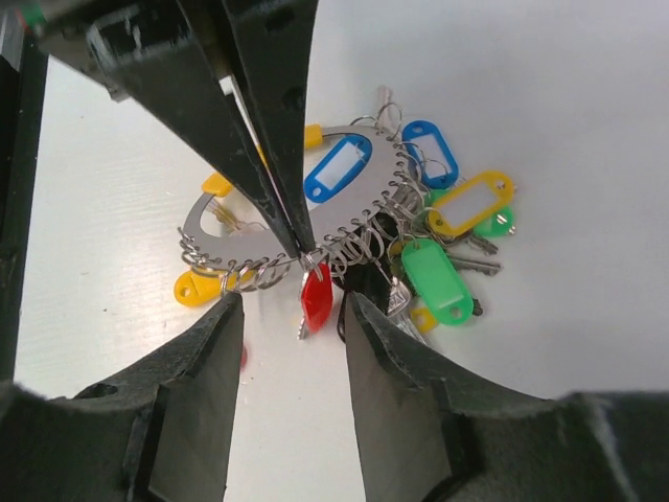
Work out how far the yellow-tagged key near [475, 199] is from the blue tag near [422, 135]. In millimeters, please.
53mm
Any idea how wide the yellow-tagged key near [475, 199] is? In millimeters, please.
21mm
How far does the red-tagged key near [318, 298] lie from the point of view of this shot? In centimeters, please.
21.1cm
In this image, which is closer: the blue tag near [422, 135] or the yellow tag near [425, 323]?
the yellow tag
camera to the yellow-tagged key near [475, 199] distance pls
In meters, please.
0.241m
